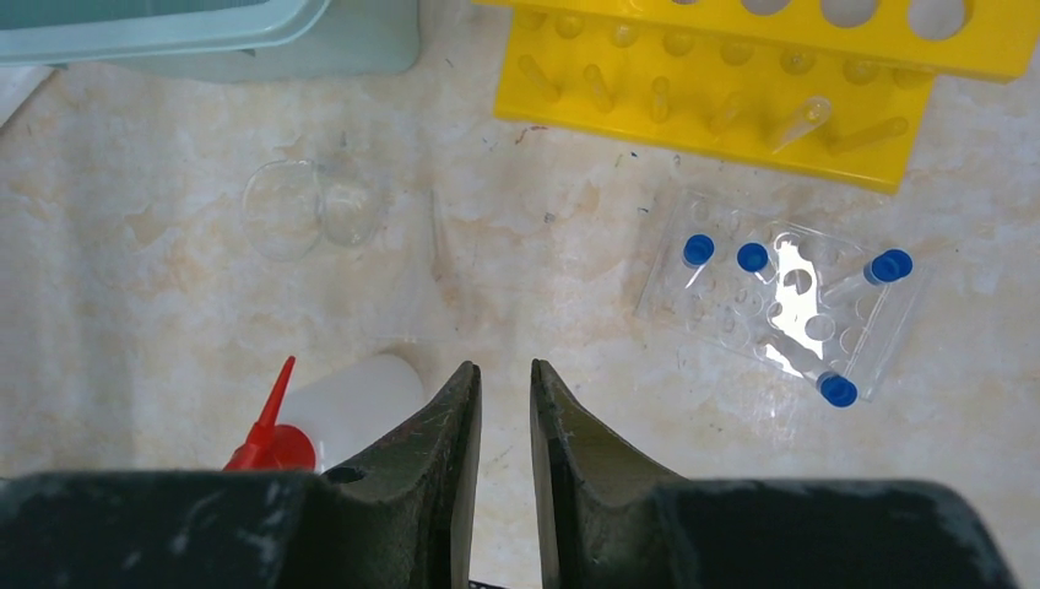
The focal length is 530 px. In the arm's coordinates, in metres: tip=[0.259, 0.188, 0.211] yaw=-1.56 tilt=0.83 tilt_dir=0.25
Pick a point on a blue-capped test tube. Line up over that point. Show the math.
Blue-capped test tube: at (889, 266)
Spot straight below the gripper: (589, 310)
Error right in the image: about 0.137 m
Error up in the image: about 0.030 m
Image right, in the arm's axes = (cos(yaw), sin(yaw)) = (cos(-1.56), sin(-1.56)) = (0.011, -1.000)
Image up, in the arm's axes = (-sin(yaw), cos(yaw)) = (1.000, 0.011)
Move = error right * image right + error up * image up = 0.137 * (0.011, -1.000) + 0.030 * (1.000, 0.011) = (0.032, -0.137) m
Target = tip + move = (0.259, 0.188) + (0.032, -0.137) = (0.291, 0.051) m
Distance to move = sqrt(0.032^2 + (-0.137)^2) = 0.141 m
Lined up already (within 0.02 m)? 0.141 >= 0.02, so no
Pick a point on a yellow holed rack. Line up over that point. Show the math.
Yellow holed rack: at (618, 49)
Spot straight below the gripper: (589, 310)
Error right in the image: about 0.018 m
Error up in the image: about 0.153 m
Image right, in the arm's axes = (cos(yaw), sin(yaw)) = (cos(-1.56), sin(-1.56)) = (0.011, -1.000)
Image up, in the arm's axes = (-sin(yaw), cos(yaw)) = (1.000, 0.011)
Move = error right * image right + error up * image up = 0.018 * (0.011, -1.000) + 0.153 * (1.000, 0.011) = (0.153, -0.016) m
Target = tip + move = (0.259, 0.188) + (0.153, -0.016) = (0.412, 0.172) m
Distance to move = sqrt(0.153^2 + (-0.016)^2) = 0.154 m
Lined up already (within 0.02 m)? 0.154 >= 0.02, so no
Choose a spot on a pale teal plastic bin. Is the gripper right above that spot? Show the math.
Pale teal plastic bin: at (204, 39)
Spot straight below the gripper: (589, 310)
Error right in the image: about -0.144 m
Error up in the image: about 0.124 m
Image right, in the arm's axes = (cos(yaw), sin(yaw)) = (cos(-1.56), sin(-1.56)) = (0.011, -1.000)
Image up, in the arm's axes = (-sin(yaw), cos(yaw)) = (1.000, 0.011)
Move = error right * image right + error up * image up = -0.144 * (0.011, -1.000) + 0.124 * (1.000, 0.011) = (0.122, 0.145) m
Target = tip + move = (0.259, 0.188) + (0.122, 0.145) = (0.381, 0.333) m
Distance to move = sqrt(0.122^2 + 0.145^2) = 0.189 m
Lined up (within 0.02 m)? 0.189 >= 0.02, so no
